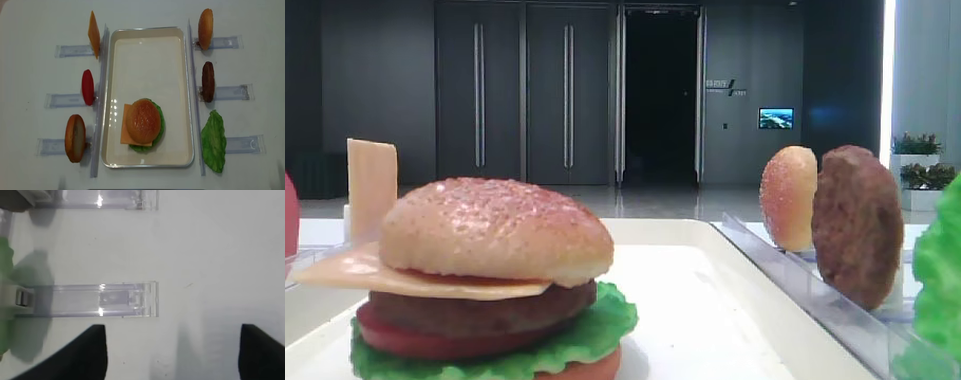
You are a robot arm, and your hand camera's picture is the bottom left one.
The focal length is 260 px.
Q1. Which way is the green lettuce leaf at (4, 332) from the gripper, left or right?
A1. left

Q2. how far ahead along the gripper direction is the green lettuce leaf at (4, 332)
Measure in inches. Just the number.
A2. 4.6

